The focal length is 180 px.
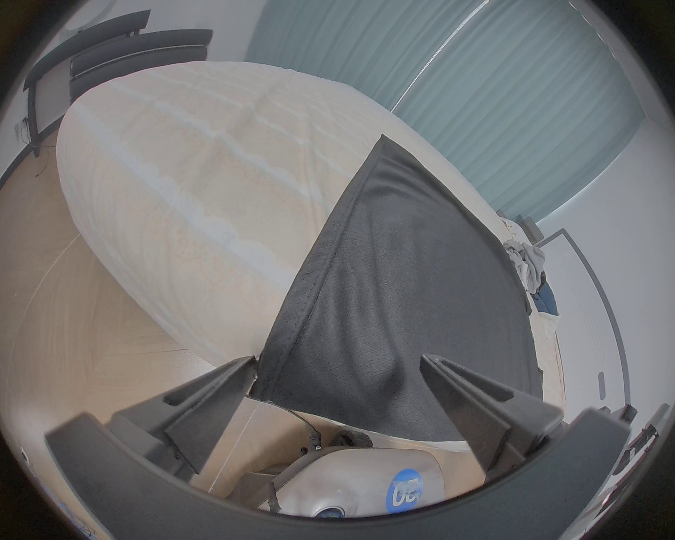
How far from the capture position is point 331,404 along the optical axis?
0.307 ft

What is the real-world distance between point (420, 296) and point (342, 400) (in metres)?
0.11

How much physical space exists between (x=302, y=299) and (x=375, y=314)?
0.173ft

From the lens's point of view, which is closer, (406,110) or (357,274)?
(357,274)

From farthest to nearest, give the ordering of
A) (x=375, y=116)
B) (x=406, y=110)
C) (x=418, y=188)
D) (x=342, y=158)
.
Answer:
(x=406, y=110), (x=375, y=116), (x=418, y=188), (x=342, y=158)

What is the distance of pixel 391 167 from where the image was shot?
0.836 feet

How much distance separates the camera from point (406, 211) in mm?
206

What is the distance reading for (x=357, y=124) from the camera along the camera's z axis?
1.081 ft

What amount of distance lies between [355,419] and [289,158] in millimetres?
224

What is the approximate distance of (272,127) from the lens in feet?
0.58

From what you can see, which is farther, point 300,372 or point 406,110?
point 406,110

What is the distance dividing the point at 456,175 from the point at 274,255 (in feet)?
3.15

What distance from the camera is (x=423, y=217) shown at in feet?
0.73

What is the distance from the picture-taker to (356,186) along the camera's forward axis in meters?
0.18

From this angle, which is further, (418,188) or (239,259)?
(418,188)

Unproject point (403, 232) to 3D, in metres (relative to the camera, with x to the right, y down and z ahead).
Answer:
(0.070, -0.039, 0.183)

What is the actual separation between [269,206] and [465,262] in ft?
0.88

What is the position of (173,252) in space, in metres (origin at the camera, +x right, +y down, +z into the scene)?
(-0.095, -0.010, 0.085)

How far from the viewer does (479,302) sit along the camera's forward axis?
0.681 ft

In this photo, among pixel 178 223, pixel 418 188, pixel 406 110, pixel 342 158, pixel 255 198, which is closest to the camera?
pixel 178 223

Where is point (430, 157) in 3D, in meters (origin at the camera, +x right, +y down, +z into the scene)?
(0.347, -0.417, 0.563)

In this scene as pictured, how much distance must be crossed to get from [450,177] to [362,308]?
719mm

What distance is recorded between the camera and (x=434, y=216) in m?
0.24
